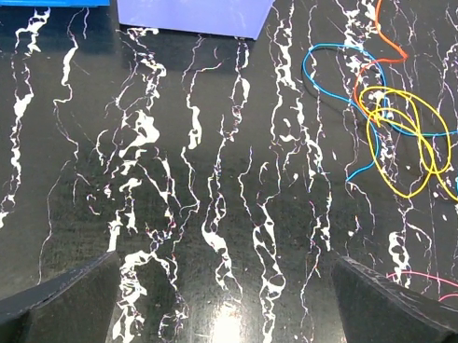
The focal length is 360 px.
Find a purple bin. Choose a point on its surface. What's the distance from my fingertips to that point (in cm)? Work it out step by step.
Where the fingertips would meet: pixel (228, 265), depth ≈ 14.9 cm
Purple bin: pixel (226, 13), depth ≈ 40.6 cm
Ahead = object depth - fingertip depth = 40.6 - 14.9 = 25.7 cm
Right of the fingertips ≈ -0.5 cm
Down from the fingertips ≈ -24.9 cm
Distance = √(ahead² + right² + down²) = √(25.7² + (-0.5)² + (-24.9)²) = 35.8 cm
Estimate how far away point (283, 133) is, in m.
0.427
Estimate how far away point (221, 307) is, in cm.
36.3
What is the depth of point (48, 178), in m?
0.355
